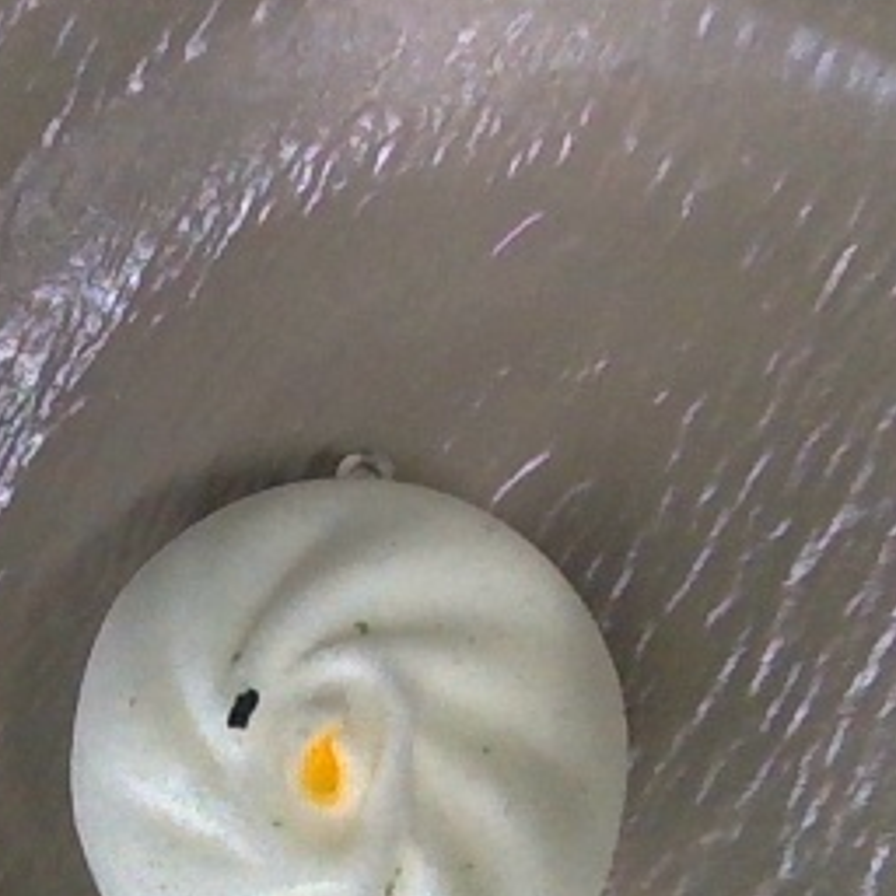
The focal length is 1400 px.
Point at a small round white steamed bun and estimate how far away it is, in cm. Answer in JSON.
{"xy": [348, 726], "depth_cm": 12.8}
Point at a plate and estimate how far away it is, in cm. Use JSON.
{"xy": [817, 176], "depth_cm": 15.9}
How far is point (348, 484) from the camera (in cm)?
14.9
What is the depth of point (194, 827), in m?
0.132
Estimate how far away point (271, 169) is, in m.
0.174
